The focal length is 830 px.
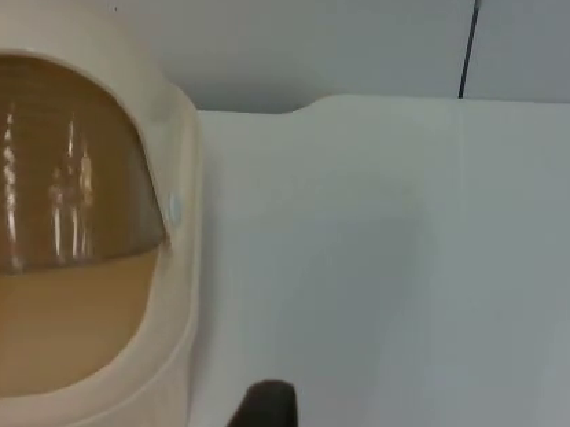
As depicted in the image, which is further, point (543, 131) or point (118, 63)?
point (543, 131)

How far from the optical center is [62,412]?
0.397 metres

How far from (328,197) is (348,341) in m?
0.130

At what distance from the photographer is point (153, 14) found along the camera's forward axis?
2.213 feet

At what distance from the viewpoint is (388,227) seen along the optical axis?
0.631m

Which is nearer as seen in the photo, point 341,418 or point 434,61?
point 341,418

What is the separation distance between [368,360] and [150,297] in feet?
0.610

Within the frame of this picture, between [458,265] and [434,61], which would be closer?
[458,265]

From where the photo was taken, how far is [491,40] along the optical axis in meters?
0.666

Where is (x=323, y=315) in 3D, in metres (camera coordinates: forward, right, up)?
(0.583, 0.027, -0.071)

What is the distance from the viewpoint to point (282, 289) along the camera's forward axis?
59.8 cm

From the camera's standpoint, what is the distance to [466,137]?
2.262 ft

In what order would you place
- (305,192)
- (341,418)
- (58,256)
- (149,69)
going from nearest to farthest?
1. (58,256)
2. (149,69)
3. (341,418)
4. (305,192)

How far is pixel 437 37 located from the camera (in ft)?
2.198

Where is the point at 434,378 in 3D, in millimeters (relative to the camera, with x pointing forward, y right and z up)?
(549, 99, -109)

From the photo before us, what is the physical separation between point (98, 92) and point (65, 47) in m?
0.024

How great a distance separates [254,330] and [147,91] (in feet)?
0.679

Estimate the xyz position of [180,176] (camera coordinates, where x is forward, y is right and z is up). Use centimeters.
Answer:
(47.3, -5.8, 2.1)

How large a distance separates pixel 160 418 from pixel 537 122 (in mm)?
417

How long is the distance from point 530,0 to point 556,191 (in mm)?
149

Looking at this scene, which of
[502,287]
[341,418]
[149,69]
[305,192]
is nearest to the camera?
[149,69]

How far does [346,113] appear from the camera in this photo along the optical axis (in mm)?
711

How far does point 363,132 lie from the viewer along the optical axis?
0.697 m
